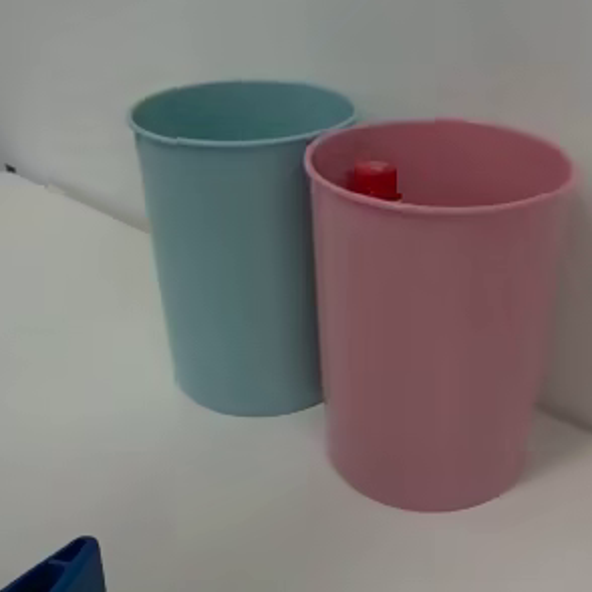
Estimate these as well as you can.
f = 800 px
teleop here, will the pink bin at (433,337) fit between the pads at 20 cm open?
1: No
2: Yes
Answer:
2
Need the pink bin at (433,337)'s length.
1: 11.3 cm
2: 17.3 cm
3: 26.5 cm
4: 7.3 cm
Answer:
3
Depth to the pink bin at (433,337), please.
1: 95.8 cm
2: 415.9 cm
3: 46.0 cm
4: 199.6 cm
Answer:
3
